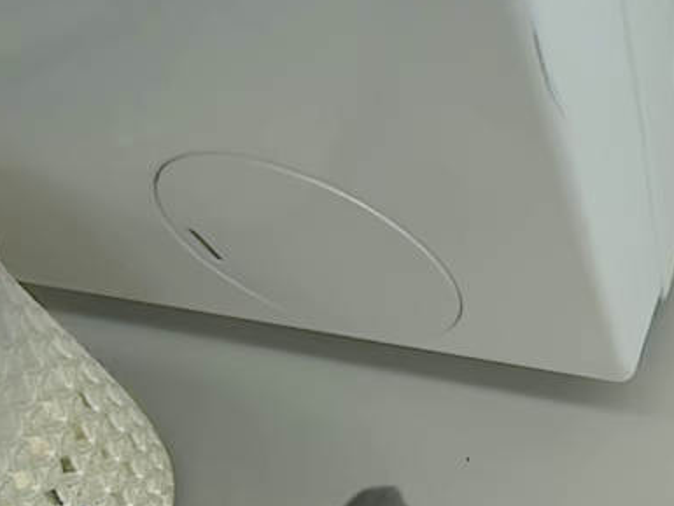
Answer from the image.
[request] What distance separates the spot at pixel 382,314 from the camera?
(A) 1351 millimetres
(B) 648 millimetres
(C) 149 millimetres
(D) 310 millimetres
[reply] (D)
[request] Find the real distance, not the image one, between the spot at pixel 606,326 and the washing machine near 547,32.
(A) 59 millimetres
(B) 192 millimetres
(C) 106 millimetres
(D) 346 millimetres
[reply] (C)
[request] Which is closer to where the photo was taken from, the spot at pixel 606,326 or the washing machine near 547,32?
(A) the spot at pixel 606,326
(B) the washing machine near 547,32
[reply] (B)
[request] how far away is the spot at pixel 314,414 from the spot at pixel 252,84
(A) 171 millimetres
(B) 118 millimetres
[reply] (A)
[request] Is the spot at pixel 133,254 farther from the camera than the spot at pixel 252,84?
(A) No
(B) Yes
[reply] (B)
